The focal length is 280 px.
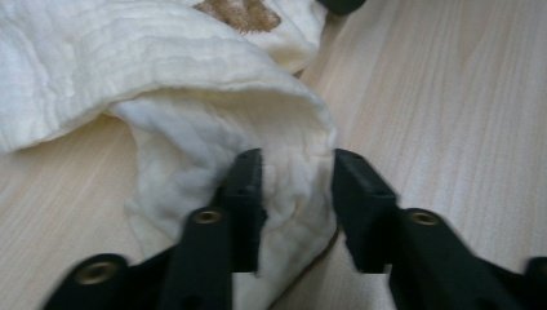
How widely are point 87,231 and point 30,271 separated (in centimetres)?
2.3

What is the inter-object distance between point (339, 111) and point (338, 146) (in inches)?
0.93

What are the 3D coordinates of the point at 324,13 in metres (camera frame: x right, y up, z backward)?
(0.025, 0.069, -0.136)

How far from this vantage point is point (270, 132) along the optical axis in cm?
9.9

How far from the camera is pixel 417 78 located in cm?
13.5

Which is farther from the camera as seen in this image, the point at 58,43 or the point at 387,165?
the point at 387,165

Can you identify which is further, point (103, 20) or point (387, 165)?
point (387, 165)

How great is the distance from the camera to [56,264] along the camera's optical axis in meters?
0.105

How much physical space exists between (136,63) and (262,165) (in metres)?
0.050

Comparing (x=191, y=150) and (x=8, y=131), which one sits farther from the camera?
(x=8, y=131)

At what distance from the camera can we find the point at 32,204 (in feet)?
0.374

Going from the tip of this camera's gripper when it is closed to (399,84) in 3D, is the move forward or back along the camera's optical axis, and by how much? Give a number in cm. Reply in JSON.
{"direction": "forward", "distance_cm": 2.0}

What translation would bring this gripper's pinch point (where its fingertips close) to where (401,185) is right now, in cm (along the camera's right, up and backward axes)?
(4.3, -0.5, -0.2)

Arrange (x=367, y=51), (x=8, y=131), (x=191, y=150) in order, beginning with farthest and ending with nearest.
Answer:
1. (x=367, y=51)
2. (x=8, y=131)
3. (x=191, y=150)

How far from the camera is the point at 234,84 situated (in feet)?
0.278

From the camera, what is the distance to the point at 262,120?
0.318 ft

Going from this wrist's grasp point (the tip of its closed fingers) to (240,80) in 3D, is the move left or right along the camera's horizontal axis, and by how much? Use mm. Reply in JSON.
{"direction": "left", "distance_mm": 20}

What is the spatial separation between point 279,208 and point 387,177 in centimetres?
5.2

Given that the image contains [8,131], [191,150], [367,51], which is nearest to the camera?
[191,150]

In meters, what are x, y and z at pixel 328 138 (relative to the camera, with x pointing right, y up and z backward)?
(0.020, 0.006, -0.102)

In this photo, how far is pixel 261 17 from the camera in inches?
4.18

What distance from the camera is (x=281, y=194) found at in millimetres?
95

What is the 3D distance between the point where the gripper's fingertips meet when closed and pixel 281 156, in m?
0.017

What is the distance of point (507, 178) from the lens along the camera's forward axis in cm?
11.6

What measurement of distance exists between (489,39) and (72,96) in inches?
7.48

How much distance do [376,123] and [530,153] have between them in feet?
0.218

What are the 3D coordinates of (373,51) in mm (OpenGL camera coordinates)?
(51, 53, -142)
